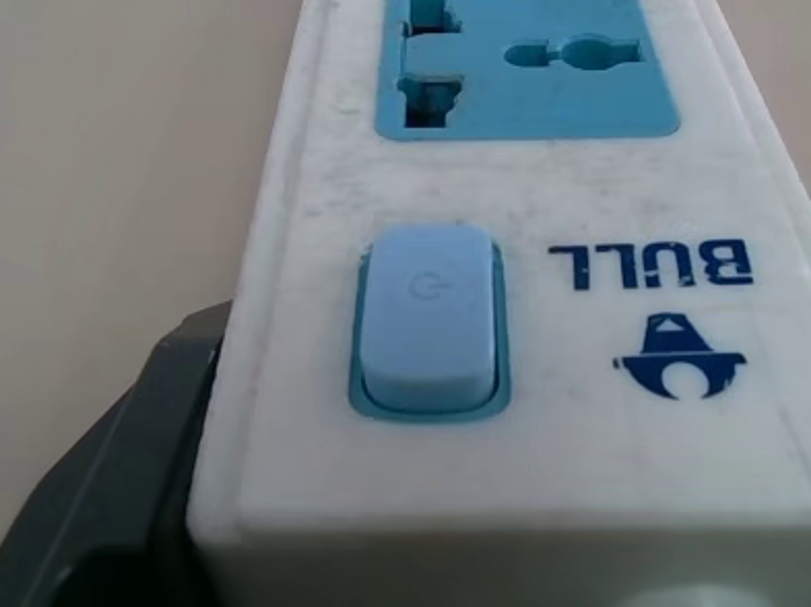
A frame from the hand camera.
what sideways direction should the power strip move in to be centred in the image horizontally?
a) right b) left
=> b) left
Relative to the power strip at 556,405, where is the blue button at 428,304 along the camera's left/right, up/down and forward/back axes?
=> Left: 1.0 centimetres / up: 0.8 centimetres / forward: 0.2 centimetres
